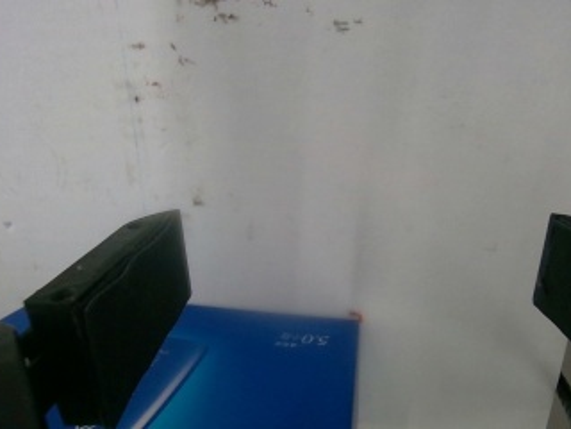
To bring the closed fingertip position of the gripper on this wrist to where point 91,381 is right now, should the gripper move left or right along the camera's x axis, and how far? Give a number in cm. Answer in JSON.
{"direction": "left", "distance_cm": 5.2}

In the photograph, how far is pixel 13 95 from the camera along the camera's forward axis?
0.28m

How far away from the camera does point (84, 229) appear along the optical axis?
29.7 cm

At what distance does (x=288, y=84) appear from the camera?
235 mm

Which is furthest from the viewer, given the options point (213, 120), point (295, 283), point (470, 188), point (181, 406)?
point (295, 283)

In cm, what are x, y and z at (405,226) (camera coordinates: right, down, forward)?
(7.8, 0.8, 24.5)

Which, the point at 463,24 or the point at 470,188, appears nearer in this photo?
the point at 463,24

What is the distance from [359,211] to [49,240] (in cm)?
23.3

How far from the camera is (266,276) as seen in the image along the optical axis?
10.88 inches

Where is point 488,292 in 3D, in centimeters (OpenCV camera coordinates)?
(13.5, 5.2, 24.6)

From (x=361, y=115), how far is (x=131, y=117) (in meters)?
0.15

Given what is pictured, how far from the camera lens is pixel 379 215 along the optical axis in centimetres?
24.6

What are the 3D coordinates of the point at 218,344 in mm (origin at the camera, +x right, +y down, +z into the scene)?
(-42, 82, 250)

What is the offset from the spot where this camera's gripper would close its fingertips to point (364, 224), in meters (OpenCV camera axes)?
(0.031, -0.001, 0.138)

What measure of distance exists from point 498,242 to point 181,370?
0.684ft

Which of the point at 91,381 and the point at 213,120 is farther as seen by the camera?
the point at 213,120

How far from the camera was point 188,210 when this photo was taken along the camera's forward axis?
0.27 meters

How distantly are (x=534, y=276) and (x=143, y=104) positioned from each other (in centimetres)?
27.7

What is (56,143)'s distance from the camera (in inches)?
11.06

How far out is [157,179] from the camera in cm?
27.2

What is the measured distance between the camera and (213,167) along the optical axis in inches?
10.27

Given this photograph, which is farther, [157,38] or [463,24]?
[157,38]

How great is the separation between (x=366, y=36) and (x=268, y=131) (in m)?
0.08

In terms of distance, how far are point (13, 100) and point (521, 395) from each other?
41.0 cm

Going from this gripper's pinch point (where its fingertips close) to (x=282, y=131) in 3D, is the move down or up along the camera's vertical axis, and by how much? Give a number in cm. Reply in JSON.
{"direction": "up", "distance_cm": 5.9}

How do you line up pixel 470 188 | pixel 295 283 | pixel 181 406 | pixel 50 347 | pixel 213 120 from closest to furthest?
1. pixel 50 347
2. pixel 181 406
3. pixel 470 188
4. pixel 213 120
5. pixel 295 283

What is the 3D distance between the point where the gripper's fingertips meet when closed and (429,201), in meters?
0.14
